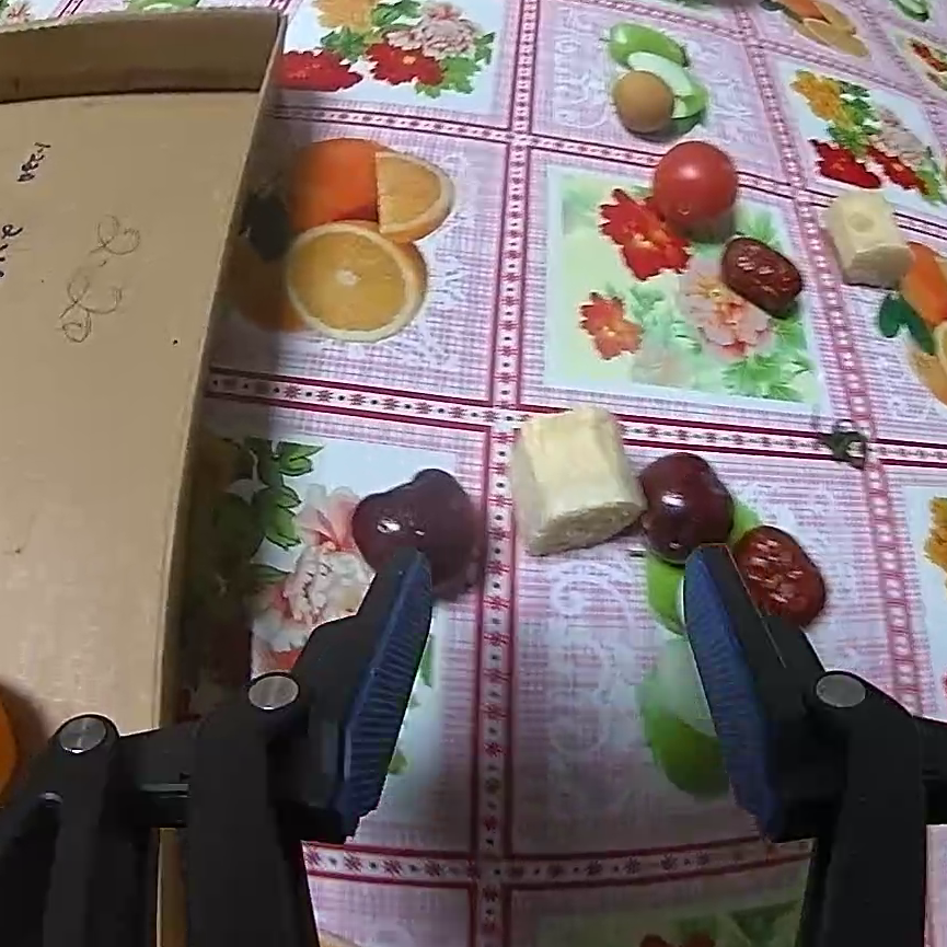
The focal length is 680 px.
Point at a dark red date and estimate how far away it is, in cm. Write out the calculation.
Position in the image: (755, 269)
Endpoints: (723, 251), (797, 297)
Size in the image = sqrt((797 - 723)^2 + (297 - 251)^2) = 87 px
Actual size ≈ 3.0 cm
Distance from the camera = focal length * actual size / size in the image = 680 * 3.0 / 87 = 23.4 cm
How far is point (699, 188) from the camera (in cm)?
22.6
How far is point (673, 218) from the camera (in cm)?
23.6
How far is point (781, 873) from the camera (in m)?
0.14
